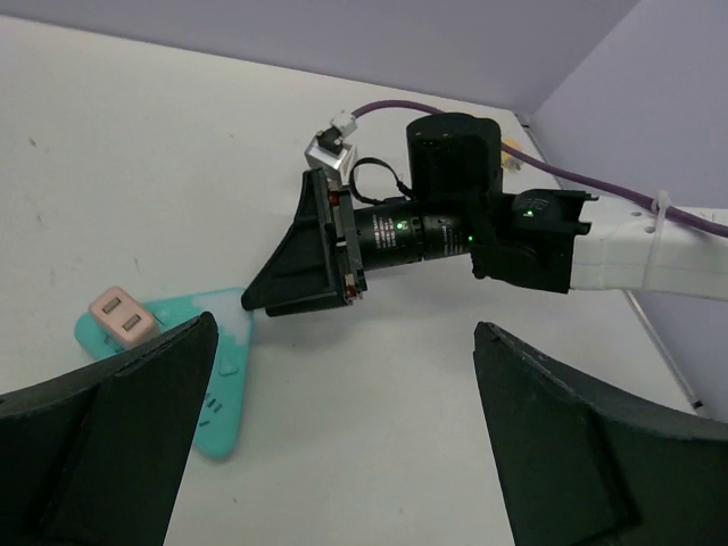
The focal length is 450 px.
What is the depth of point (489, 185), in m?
0.339
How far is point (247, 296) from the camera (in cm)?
35.7
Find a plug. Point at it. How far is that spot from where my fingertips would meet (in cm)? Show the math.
Where the fingertips would meet: at (344, 329), depth ≈ 14.9 cm
Plug: at (122, 317), depth ≈ 29.9 cm
Forward = object depth − fingertip depth = 29.9 − 14.9 = 15.0 cm
Right of the fingertips ≈ -15.6 cm
Down from the fingertips ≈ 1.1 cm
Distance = √(forward² + right² + down²) = √(15.0² + (-15.6)² + 1.1²) = 21.7 cm
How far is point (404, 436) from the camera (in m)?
0.437
